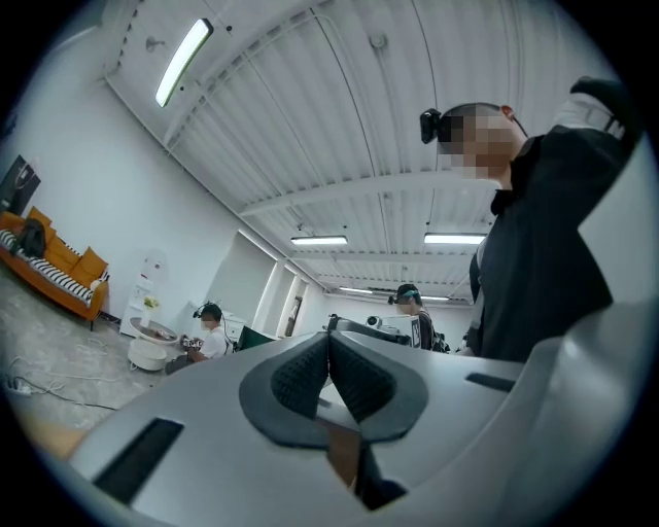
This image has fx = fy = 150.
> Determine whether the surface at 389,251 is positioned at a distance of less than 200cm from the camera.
no
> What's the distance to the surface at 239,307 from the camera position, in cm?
Its depth is about 317.1cm.
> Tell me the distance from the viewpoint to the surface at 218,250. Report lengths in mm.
Its depth is about 2702mm.
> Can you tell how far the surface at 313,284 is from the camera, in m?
Depth: 5.351m.
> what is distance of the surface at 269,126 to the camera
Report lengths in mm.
That's 1376mm.
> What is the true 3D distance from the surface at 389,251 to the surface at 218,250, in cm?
Around 348.3cm, point to point.
